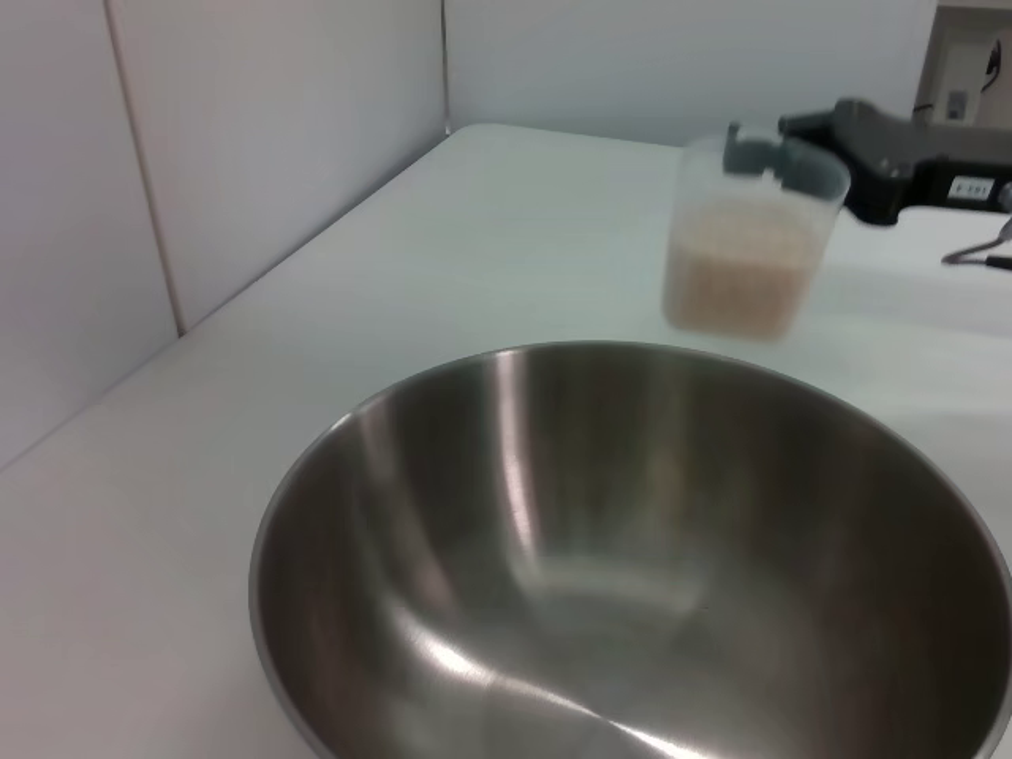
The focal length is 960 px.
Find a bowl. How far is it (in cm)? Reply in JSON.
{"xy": [574, 549], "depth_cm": 40.0}
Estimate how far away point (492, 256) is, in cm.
63.8
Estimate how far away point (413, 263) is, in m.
0.633
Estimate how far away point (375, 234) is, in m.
0.667
